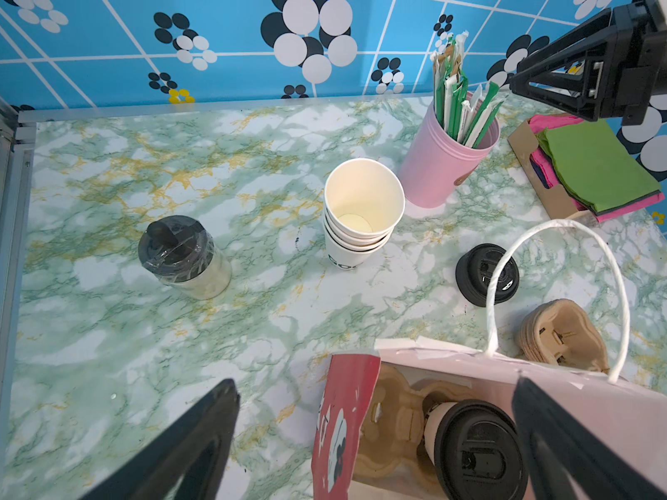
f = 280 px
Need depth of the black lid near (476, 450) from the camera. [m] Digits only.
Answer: 0.250
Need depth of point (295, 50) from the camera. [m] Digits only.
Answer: 0.475
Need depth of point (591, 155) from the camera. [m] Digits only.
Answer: 0.496
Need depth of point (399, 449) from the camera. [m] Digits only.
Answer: 0.332
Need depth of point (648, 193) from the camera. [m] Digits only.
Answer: 0.463
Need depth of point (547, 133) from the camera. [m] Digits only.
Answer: 0.493
